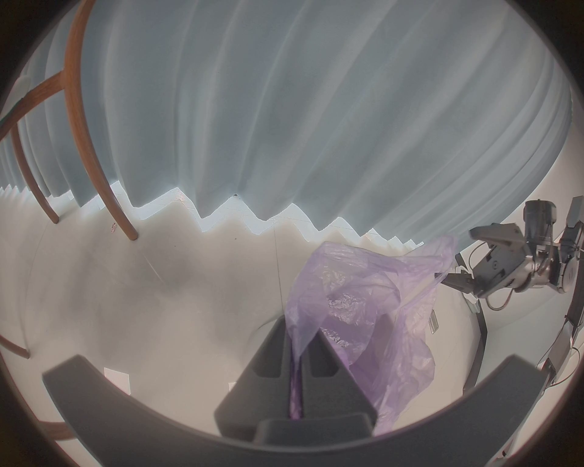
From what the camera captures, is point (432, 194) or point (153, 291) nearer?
point (153, 291)

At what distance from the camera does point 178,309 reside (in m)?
0.281

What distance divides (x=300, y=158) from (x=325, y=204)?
0.668 ft

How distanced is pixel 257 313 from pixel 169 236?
303 mm

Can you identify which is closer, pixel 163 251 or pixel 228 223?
pixel 163 251

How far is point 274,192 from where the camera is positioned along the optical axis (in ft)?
1.329

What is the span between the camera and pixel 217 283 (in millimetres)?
351

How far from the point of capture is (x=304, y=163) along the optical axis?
386mm

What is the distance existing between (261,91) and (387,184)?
0.472m

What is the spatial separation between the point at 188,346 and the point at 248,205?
41.0 cm

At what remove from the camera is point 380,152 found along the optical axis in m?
0.329

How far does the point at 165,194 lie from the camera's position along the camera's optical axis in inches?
16.08

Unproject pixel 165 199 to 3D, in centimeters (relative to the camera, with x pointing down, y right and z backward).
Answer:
(-10.8, -39.2, -40.0)

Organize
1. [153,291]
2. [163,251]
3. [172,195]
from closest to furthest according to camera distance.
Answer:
[153,291]
[163,251]
[172,195]

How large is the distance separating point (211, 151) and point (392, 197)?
1.854 ft

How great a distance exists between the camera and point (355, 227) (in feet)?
2.150

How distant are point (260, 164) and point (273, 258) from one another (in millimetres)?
260

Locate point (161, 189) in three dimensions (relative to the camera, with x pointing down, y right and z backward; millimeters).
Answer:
(-129, -375, -362)

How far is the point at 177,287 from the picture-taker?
30.4cm

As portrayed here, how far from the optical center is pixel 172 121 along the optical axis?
0.261 m

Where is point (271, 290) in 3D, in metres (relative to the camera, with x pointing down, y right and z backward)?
(0.146, -0.055, -0.399)

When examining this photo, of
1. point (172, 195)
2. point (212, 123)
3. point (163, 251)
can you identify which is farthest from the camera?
point (172, 195)

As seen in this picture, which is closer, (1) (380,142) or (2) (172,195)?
(1) (380,142)
